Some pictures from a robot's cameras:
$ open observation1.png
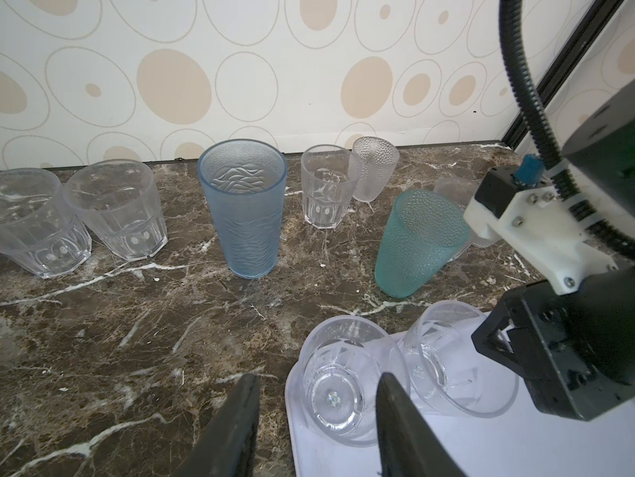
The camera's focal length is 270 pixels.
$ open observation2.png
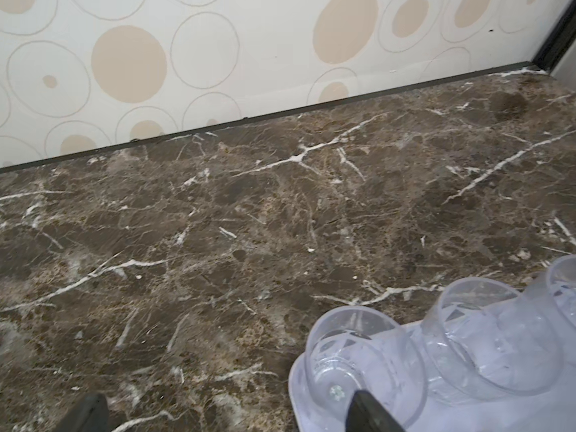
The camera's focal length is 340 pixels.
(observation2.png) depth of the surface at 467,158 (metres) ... 0.544
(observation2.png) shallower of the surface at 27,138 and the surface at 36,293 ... surface at 36,293
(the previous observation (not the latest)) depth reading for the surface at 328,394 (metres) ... 0.262
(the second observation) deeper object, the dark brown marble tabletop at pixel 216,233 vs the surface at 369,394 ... dark brown marble tabletop at pixel 216,233
